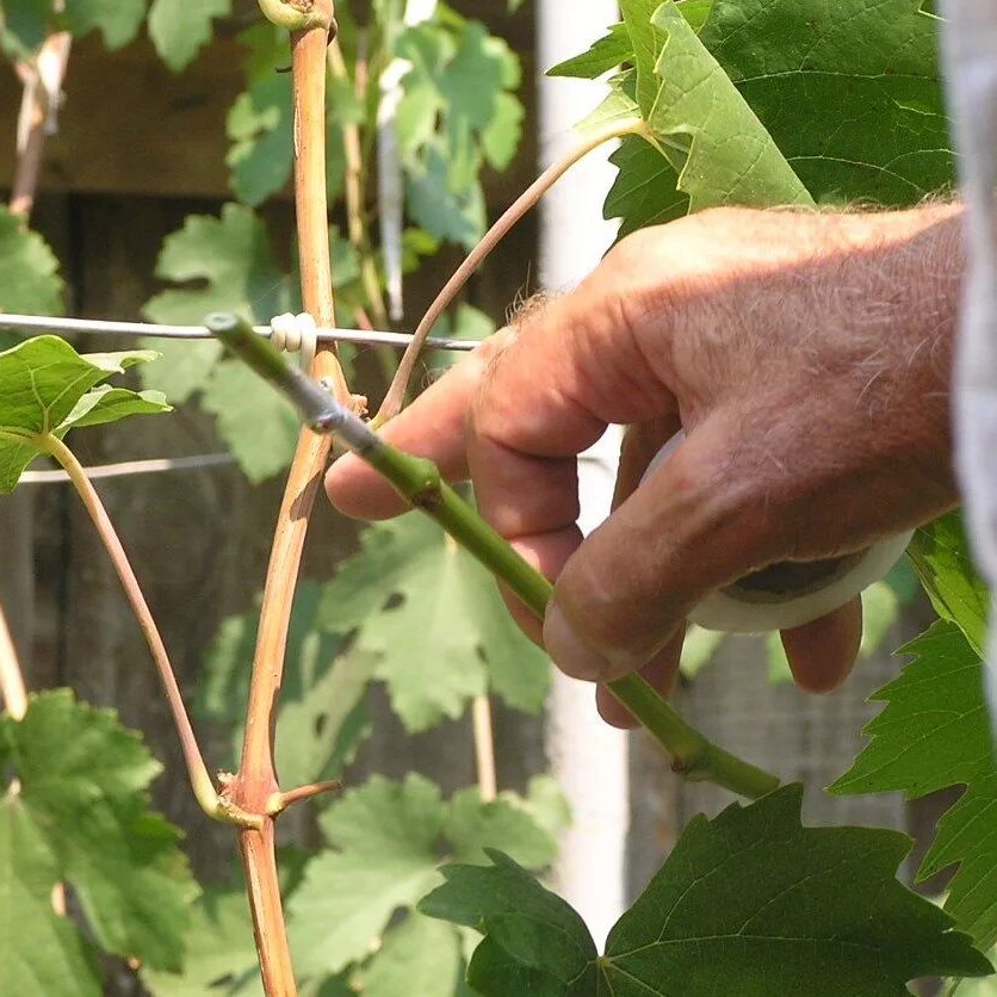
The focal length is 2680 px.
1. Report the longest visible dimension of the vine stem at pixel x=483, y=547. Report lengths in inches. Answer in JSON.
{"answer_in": 6.3}
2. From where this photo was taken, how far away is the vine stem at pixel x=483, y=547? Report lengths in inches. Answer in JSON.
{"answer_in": 23.7}
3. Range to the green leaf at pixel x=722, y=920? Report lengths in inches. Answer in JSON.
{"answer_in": 26.4}
